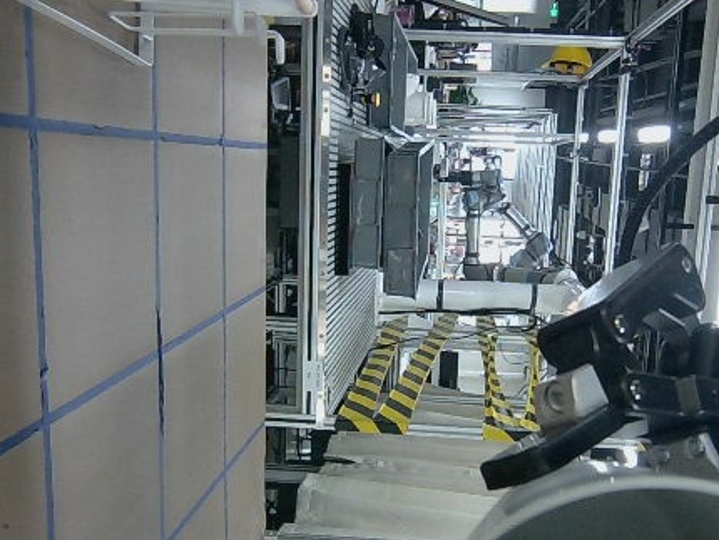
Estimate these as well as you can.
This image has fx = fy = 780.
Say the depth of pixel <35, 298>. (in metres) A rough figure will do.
About 0.64 metres.
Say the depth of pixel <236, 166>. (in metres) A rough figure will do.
About 1.16 metres.
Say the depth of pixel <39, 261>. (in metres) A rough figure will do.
About 0.64 metres.
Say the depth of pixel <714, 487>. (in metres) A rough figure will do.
About 0.18 metres.
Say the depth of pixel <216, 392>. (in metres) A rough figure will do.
About 1.11 metres.
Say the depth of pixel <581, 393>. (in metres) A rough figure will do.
About 0.21 metres.
